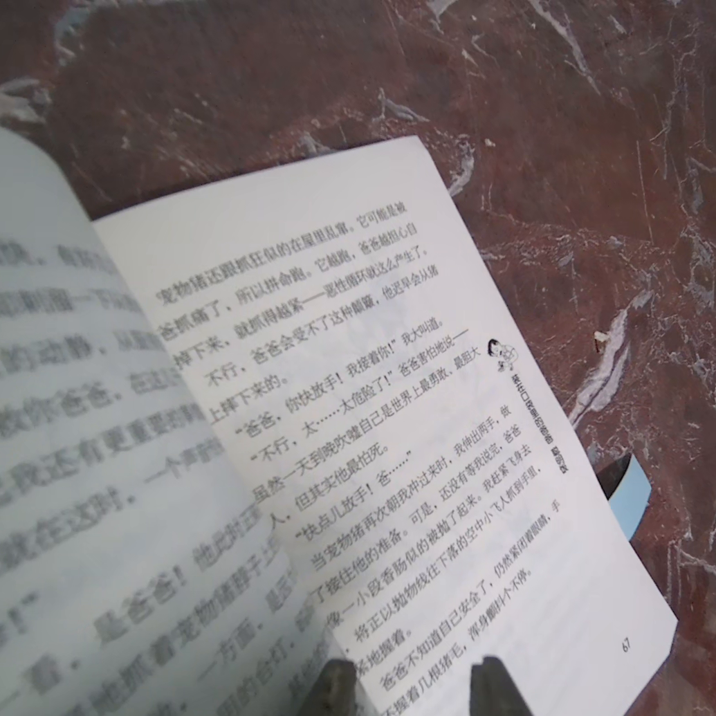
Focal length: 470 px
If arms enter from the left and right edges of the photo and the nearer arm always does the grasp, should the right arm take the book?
no
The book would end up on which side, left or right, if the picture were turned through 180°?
right
